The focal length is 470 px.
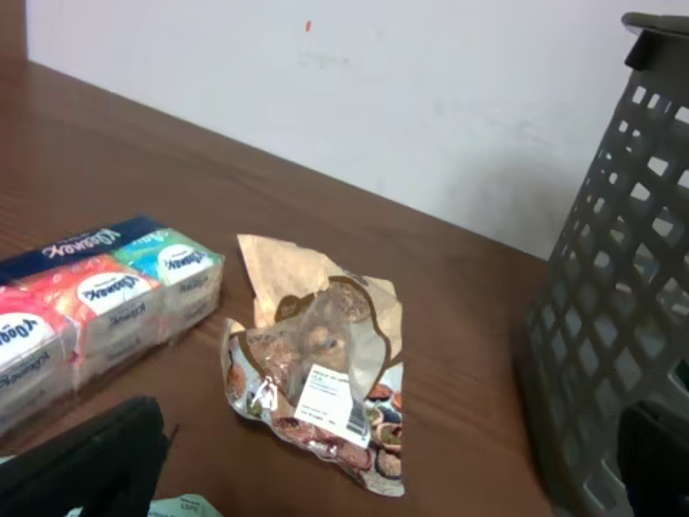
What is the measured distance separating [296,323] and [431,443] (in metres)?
0.122

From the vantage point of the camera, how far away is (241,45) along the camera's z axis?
577mm

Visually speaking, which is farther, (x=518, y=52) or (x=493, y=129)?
(x=493, y=129)

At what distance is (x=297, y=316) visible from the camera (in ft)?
1.088

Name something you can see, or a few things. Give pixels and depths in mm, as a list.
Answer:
- bag [322,375]: 299 mm
- tissues [56,323]: 238 mm
- basket [686,287]: 197 mm

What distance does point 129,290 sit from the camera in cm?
27.1

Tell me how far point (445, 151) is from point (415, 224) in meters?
0.099

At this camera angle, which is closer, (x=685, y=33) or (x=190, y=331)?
(x=685, y=33)

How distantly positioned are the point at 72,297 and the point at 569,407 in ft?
0.954

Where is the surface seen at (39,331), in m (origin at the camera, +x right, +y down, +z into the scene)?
(-0.142, 0.034, 0.232)

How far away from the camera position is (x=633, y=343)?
22.8 cm

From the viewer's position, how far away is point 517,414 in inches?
13.88

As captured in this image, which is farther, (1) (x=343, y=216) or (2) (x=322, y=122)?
(2) (x=322, y=122)

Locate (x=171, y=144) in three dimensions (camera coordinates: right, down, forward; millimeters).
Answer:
(-204, -135, 574)

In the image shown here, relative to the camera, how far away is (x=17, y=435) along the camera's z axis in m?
0.242

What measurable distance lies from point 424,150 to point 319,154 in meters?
0.138

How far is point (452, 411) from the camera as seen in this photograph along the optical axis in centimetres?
33.8

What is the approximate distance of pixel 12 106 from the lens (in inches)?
21.16
